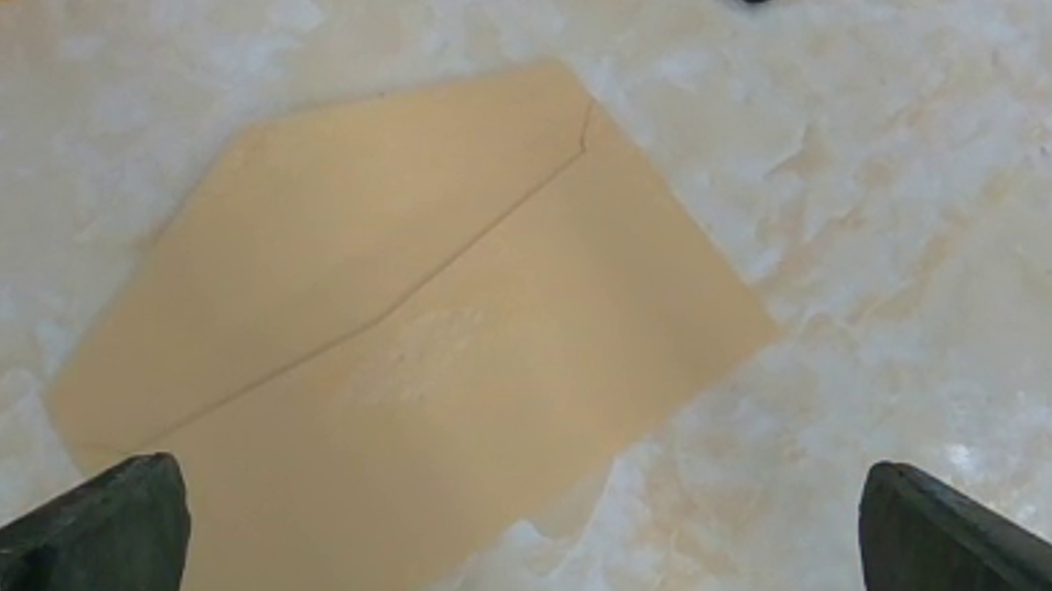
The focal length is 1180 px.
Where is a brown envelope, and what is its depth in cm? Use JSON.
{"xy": [431, 303], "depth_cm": 40.5}
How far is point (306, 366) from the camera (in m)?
0.399
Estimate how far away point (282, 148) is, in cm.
42.2
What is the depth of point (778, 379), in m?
0.394
